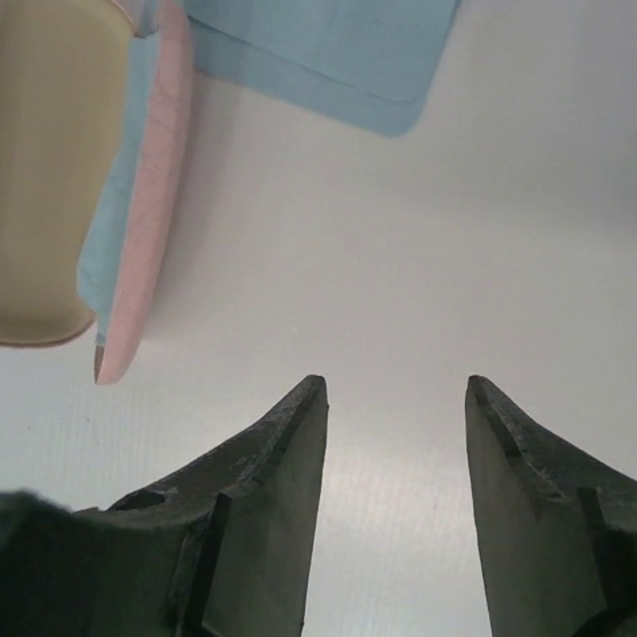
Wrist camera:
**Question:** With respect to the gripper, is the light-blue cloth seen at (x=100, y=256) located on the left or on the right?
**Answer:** Left

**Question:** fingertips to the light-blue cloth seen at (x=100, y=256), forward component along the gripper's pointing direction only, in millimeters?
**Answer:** About 115 mm

